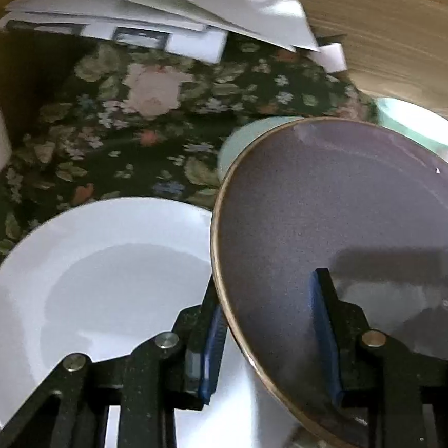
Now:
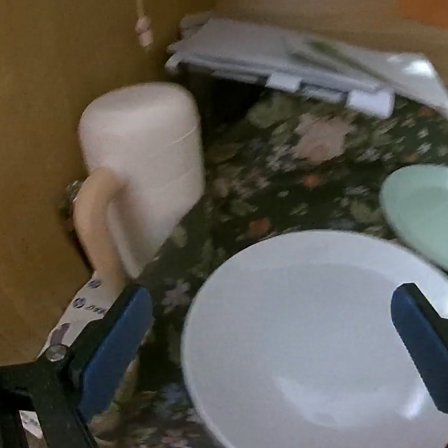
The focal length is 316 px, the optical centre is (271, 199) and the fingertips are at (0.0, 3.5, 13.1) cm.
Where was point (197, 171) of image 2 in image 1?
out of view
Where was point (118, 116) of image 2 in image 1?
out of view
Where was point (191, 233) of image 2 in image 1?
out of view
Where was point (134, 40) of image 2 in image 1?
out of view
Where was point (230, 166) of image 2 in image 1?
[62, 127]
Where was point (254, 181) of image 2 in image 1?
[87, 141]
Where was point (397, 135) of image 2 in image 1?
[247, 83]
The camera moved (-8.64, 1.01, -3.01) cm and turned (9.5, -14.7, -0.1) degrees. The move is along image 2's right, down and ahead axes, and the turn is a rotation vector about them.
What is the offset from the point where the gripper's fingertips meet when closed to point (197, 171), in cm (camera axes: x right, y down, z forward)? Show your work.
Same point in image 1: out of view, so can't triangulate
Estimated depth: about 21.2 cm
Right of the camera = (x - centre x) * depth / focal length = (197 - 271) * 21.2 / 316 = -5.0 cm
Down from the camera = (y - centre y) * depth / focal length = (171 - 199) * 21.2 / 316 = -1.9 cm
From the fingertips = (right, down, depth) - fingertips = (-5.0, -1.9, 21.2) - (0.0, 3.5, 13.1) = (-5.0, -5.4, 8.1) cm
Between the fingers? no
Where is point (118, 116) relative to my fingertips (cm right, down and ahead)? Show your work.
Same point in image 1: out of view, so can't triangulate
Estimated depth: about 16.5 cm
Right of the camera: about -8.9 cm
Down from the camera: about -4.9 cm
From the fingertips = (right, down, depth) - fingertips = (-8.9, -4.9, 16.5) - (0.0, 3.5, 13.1) = (-8.9, -8.4, 3.4) cm
Between the fingers? no
